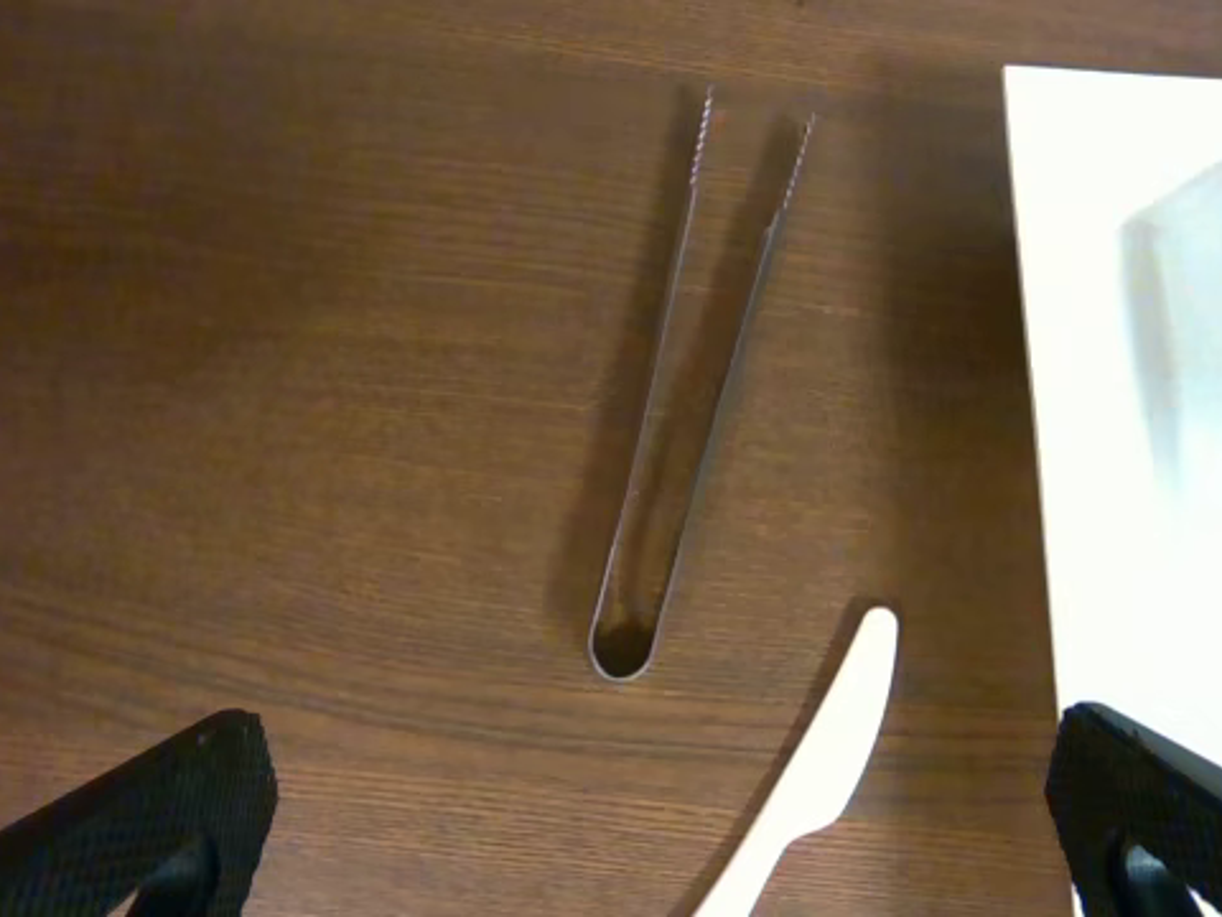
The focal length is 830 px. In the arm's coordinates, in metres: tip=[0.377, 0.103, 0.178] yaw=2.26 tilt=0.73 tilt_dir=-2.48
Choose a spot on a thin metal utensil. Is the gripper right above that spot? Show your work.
Thin metal utensil: pixel (627, 666)
Spot straight below the gripper: (649, 712)
Error right in the picture ~ -0.007 m
Error up in the picture ~ 0.015 m
Picture right, in the arm's axes = (cos(yaw), sin(yaw)) = (cos(2.26), sin(2.26)) = (-0.636, 0.772)
Picture up, in the arm's axes = (-sin(yaw), cos(yaw)) = (-0.772, -0.636)
Move = error right * picture right + error up * picture up = -0.007 * (-0.636, 0.772) + 0.015 * (-0.772, -0.636) = (-0.007, -0.015) m
Target = tip + move = (0.377, 0.103) + (-0.007, -0.015) = (0.370, 0.088) m
Distance to move = sqrt((-0.007)**2 + (-0.015)**2) = 0.017 m
Lined up (within 0.02 m)? 0.017 < 0.02, so yes
